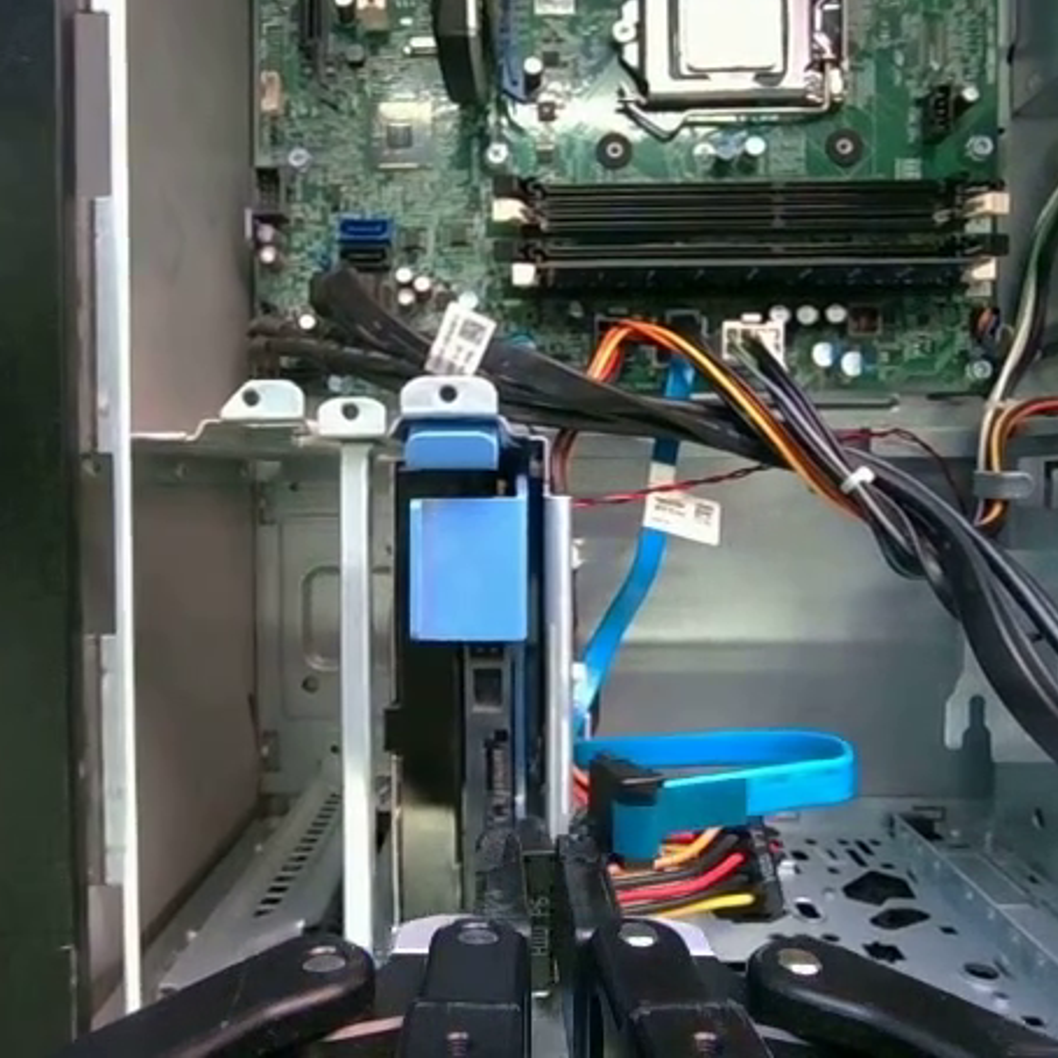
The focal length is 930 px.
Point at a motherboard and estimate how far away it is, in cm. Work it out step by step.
Position in the image: (725, 138)
Endpoints: (257, 165), (1000, 165)
Size in pixels = 1000 - 257 = 743 px
True size ≈ 24.2 cm
Distance = focal length * true size / size in pixels = 930 * 24.2 / 743 = 30.3 cm
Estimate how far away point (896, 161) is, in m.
0.297
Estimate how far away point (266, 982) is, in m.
0.099
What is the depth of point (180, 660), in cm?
24.7
